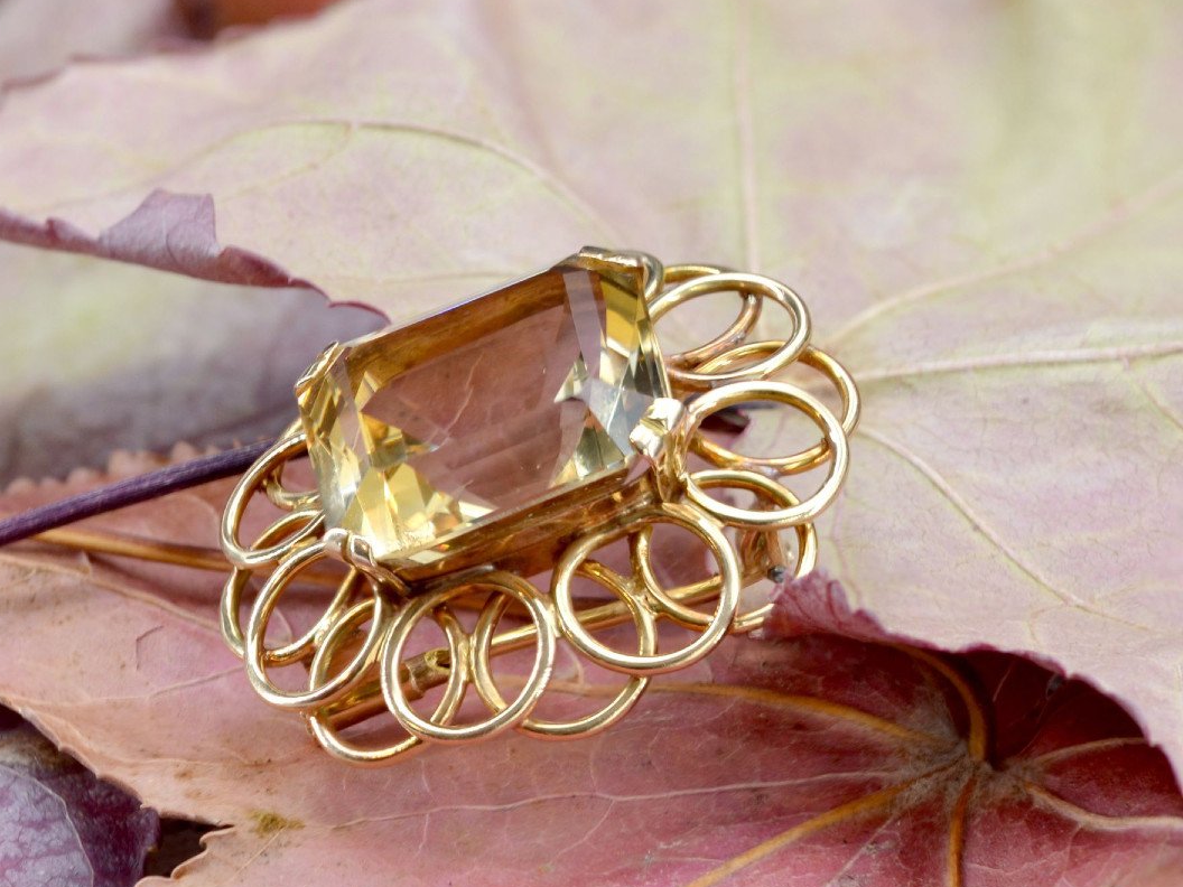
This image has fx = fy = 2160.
Along the camera's viewing axis, the gold circle at (x=659, y=659) is 10 cm out.
Based on the photo, the length of the gold metal setting at (x=538, y=538) is estimated at 3 cm.
A string stretched from the gold metal setting at (x=538, y=538) to the gold circle at (x=659, y=659) would measure 1 cm.
